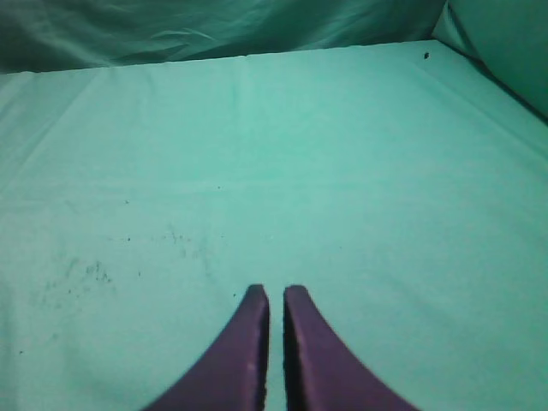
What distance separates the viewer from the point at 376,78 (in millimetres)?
588

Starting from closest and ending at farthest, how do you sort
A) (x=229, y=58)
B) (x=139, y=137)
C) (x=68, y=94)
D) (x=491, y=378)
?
(x=491, y=378)
(x=139, y=137)
(x=68, y=94)
(x=229, y=58)

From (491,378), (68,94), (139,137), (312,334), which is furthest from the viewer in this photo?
(68,94)

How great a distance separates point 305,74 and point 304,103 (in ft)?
0.302

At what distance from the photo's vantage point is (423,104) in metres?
0.517

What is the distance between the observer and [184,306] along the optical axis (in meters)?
0.296

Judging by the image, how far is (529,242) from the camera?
0.320 metres

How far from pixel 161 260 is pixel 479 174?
29.6 cm

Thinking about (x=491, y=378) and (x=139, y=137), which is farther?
(x=139, y=137)

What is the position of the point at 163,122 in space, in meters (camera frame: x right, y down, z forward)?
(-0.138, -0.083, 0.519)

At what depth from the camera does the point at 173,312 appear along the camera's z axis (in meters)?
0.293

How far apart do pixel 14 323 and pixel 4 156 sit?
26.1 centimetres

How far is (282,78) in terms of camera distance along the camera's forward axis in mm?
607

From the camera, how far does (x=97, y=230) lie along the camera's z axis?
14.49 inches

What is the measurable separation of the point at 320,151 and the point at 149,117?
23.2 cm

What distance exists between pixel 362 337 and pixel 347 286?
4.1 centimetres

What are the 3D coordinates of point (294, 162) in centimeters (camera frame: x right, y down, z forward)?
(1.9, -2.9, 43.2)

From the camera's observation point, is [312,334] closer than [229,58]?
Yes

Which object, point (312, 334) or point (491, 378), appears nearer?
point (312, 334)

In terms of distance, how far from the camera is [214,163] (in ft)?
1.445

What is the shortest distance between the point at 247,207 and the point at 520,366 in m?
0.231

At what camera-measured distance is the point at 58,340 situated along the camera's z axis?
28.2 cm

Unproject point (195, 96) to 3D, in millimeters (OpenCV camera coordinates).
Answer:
(-110, -129, 577)
